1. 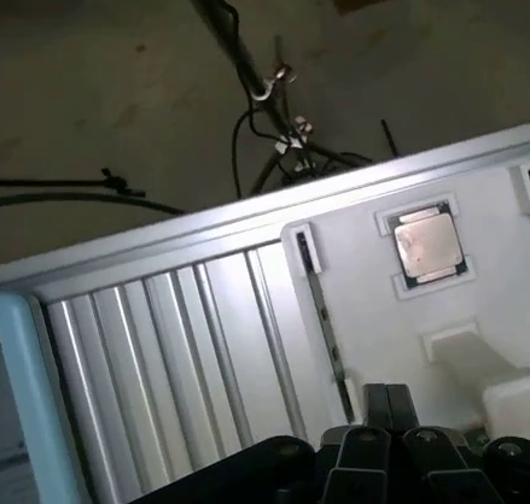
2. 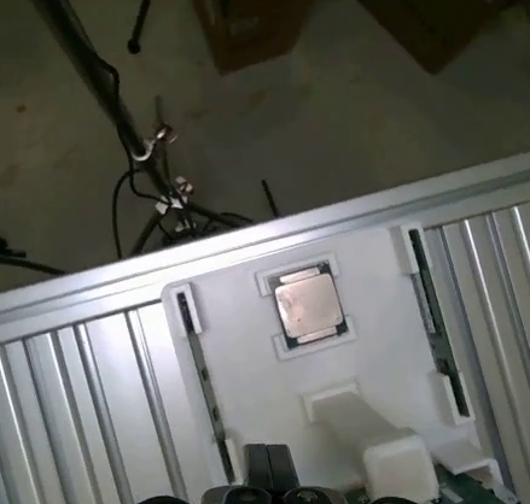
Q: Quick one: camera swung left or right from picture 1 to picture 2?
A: Right.
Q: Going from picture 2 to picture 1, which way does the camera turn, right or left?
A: Left.
